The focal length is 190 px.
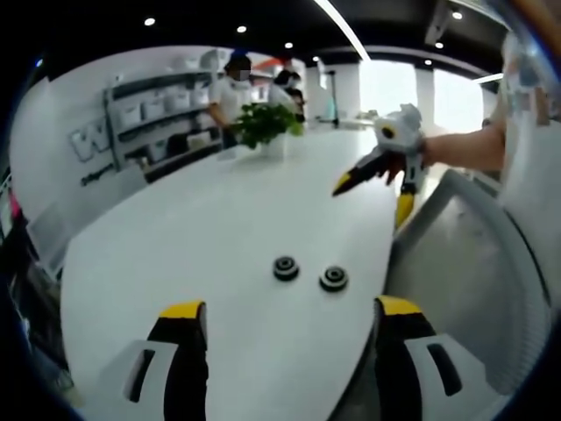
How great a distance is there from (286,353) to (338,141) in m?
1.271

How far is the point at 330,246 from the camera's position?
0.348 m

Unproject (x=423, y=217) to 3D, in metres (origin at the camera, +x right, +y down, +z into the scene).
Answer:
(0.245, 0.004, 0.267)

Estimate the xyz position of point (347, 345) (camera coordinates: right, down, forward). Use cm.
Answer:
(7.9, 16.5, 18.7)

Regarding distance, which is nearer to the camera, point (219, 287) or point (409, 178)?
point (409, 178)

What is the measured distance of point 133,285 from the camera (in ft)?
0.923

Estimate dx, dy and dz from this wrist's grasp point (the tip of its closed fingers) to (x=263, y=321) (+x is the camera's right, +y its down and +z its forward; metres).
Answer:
(-0.035, 0.090, 0.116)

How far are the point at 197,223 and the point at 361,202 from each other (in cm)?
44.8

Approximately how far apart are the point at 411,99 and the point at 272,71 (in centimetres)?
359.0

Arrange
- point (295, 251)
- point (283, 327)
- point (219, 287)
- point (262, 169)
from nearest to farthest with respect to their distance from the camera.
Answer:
point (283, 327) < point (219, 287) < point (295, 251) < point (262, 169)

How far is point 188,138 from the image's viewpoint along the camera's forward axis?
2.018m

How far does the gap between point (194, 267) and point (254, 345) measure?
0.200 metres

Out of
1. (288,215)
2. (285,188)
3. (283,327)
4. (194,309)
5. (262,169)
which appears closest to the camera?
(194,309)

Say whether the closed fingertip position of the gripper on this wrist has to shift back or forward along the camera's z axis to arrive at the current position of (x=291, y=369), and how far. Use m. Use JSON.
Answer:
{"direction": "forward", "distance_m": 0.053}

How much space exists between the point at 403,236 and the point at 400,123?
0.215 m

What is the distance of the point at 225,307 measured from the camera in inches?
9.97

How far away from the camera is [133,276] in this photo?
11.92 inches

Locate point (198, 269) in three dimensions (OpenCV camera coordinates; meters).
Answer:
(-0.169, 0.105, 0.323)

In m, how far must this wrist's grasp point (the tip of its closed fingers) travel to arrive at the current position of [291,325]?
0.142

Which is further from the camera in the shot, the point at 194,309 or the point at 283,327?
the point at 283,327

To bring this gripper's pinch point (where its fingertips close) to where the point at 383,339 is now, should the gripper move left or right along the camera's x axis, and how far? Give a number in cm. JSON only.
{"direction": "right", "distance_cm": 4.6}

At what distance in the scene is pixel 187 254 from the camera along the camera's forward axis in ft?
1.187

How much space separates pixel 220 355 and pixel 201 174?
0.826 m

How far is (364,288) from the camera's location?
0.260m

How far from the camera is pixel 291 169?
741 mm

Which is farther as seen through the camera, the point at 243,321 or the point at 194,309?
the point at 243,321

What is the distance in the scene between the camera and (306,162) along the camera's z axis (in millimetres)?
808
